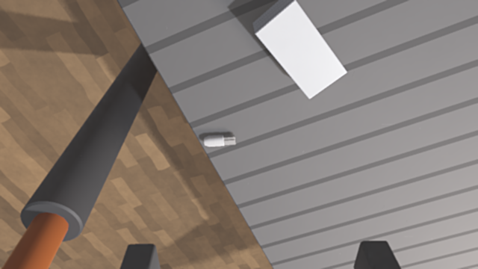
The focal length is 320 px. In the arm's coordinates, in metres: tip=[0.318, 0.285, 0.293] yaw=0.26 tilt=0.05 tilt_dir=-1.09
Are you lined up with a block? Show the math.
Block: at (298, 46)
Where the gripper would land: (237, 25)
Gap right in the image ≈ 0.061 m
Gap up in the image ≈ -0.012 m
Image right, in the arm's axes = (cos(yaw), sin(yaw)) = (cos(0.26), sin(0.26)) = (0.966, 0.257)
Image up, in the arm's axes = (-sin(yaw), cos(yaw)) = (-0.257, 0.966)
Move = gap right × image right + gap up × image up = 0.061 × (0.966, 0.257) + (-0.012) × (-0.257, 0.966) = (0.062, 0.004) m
Goal = tip + move = (0.318, 0.285) + (0.062, 0.004) = (0.380, 0.289) m
Distance to move = √(0.062² + 0.004²) = 0.062 m
Lined up (within 0.02 m)? 0.062 ≥ 0.02, so no
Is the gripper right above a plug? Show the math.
Plug: at (219, 140)
Where the gripper would land: (237, 25)
Gap right in the image ≈ -0.024 m
Gap up in the image ≈ -0.145 m
Image right, in the arm's axes = (cos(yaw), sin(yaw)) = (cos(0.26), sin(0.26)) = (0.966, 0.257)
Image up, in the arm's axes = (-sin(yaw), cos(yaw)) = (-0.257, 0.966)
Move = gap right × image right + gap up × image up = -0.024 × (0.966, 0.257) + (-0.145) × (-0.257, 0.966) = (0.014, -0.146) m
Goal = tip + move = (0.318, 0.285) + (0.014, -0.146) = (0.332, 0.139) m
Distance to move = √(0.014² + (-0.146)²) = 0.147 m
Lined up (within 0.02 m)? 0.147 ≥ 0.02, so no
